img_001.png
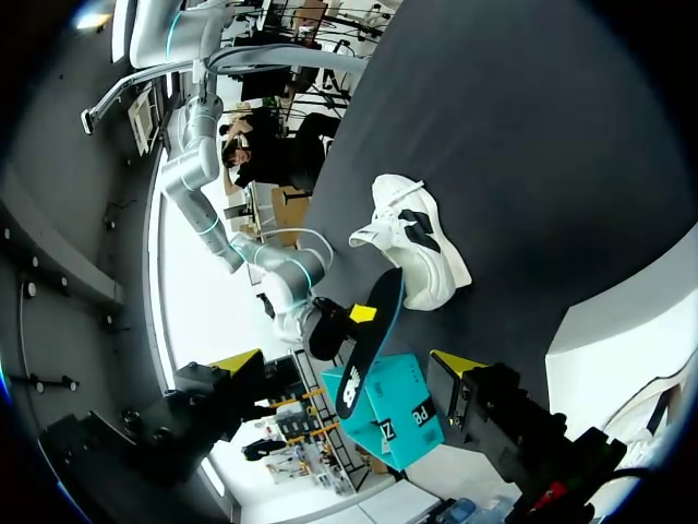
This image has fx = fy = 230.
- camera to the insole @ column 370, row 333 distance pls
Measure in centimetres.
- approximately 33.6 centimetres
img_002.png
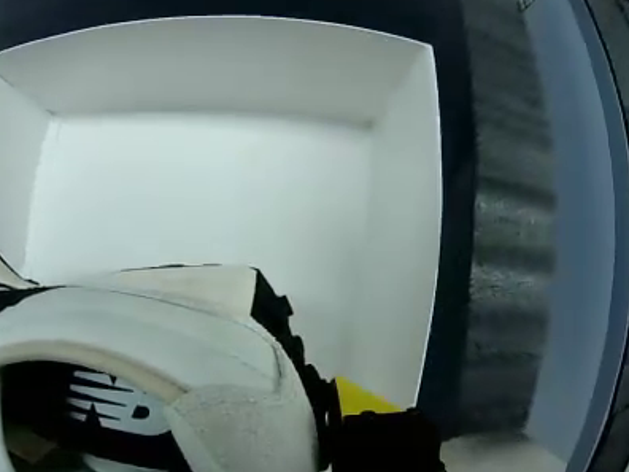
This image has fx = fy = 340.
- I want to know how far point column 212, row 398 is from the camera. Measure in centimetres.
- approximately 6.4 centimetres
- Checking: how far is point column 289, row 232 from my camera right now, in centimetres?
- approximately 30.0 centimetres
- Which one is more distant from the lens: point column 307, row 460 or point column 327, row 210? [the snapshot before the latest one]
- point column 307, row 460
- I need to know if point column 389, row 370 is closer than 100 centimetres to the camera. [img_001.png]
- yes
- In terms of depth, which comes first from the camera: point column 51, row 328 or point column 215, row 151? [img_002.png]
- point column 51, row 328
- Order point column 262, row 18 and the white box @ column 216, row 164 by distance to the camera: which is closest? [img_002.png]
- point column 262, row 18
